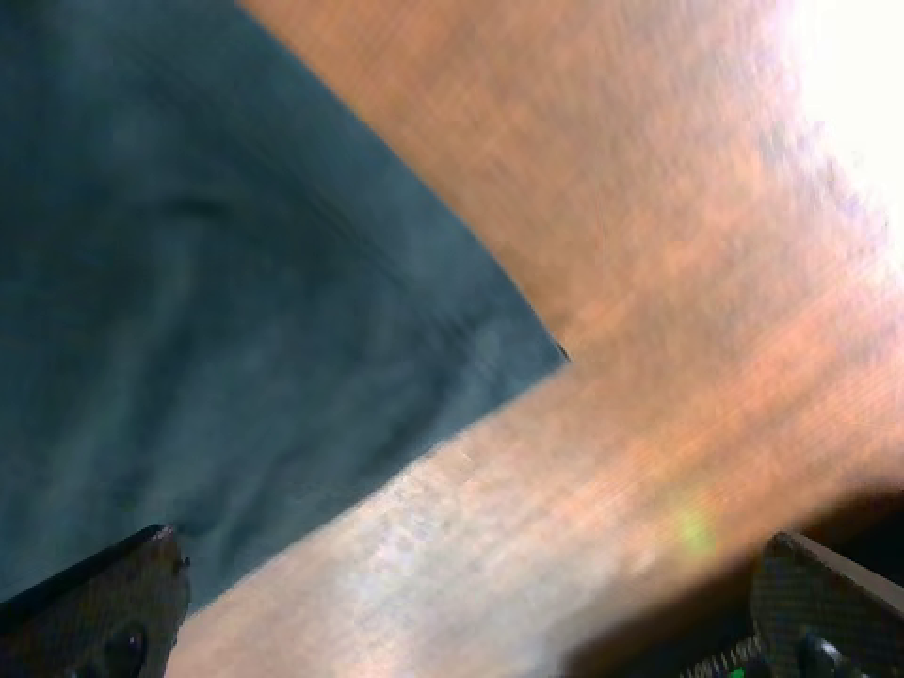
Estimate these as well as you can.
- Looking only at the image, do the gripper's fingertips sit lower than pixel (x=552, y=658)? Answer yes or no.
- no
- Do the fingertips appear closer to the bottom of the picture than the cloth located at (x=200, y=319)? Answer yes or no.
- yes
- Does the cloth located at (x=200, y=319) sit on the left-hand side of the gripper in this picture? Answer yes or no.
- yes
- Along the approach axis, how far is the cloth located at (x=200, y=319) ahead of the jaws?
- approximately 3.5 in
